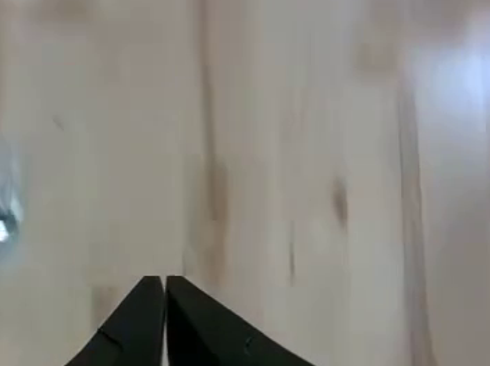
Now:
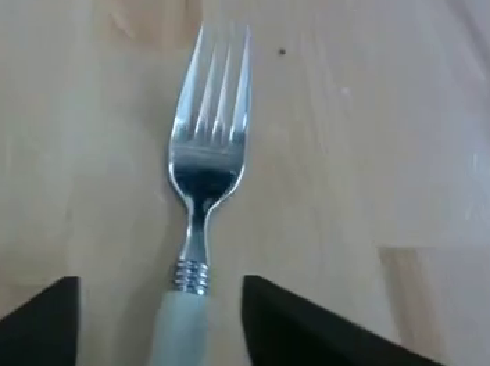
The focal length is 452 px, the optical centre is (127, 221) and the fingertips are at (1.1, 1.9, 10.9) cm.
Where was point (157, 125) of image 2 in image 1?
out of view
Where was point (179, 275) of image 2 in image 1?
out of view
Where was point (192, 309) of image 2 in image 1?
out of view
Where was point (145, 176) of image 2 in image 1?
out of view
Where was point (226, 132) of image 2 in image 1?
[3, 209]
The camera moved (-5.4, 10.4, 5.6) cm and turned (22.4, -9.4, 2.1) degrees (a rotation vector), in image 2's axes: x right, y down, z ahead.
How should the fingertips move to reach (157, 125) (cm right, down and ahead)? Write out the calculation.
In image 1: out of view, so can't triangulate
Estimated depth ≈ 15.2 cm
Right of the camera = (x − centre x) × depth ÷ focal length = (157 − 127) × 15.2 ÷ 452 = 1.0 cm
Down from the camera = (y − centre y) × depth ÷ focal length = (125 − 221) × 15.2 ÷ 452 = -3.2 cm
From the fingertips = (right, down, depth) − fingertips = (1.0, -3.2, 15.2) − (1.1, 1.9, 10.9) = (-0.1, -5.1, 4.3) cm
Would closing now pinch that exact spot? no
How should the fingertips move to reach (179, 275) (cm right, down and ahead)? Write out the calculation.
In image 1: out of view, so can't triangulate
Estimated depth ≈ 12.1 cm
Right of the camera = (x − centre x) × depth ÷ focal length = (179 − 127) × 12.1 ÷ 452 = 1.4 cm
Down from the camera = (y − centre y) × depth ÷ focal length = (275 − 221) × 12.1 ÷ 452 = 1.4 cm
From the fingertips = (right, down, depth) − fingertips = (1.4, 1.4, 12.1) − (1.1, 1.9, 10.9) = (0.3, -0.5, 1.2) cm
Would closing now pinch that exact spot? maybe
